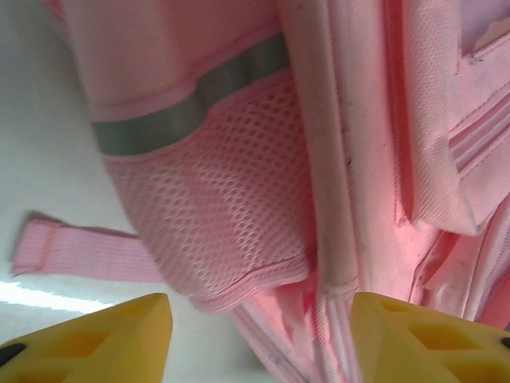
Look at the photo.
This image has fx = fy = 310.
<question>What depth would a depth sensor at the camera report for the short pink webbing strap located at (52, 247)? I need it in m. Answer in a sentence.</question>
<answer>The estimated depth of the short pink webbing strap located at (52, 247) from the camera is 0.149 m.</answer>
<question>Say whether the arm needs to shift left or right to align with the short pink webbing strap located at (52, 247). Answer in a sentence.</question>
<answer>Relative to my fingers, the short pink webbing strap located at (52, 247) is on my left.</answer>
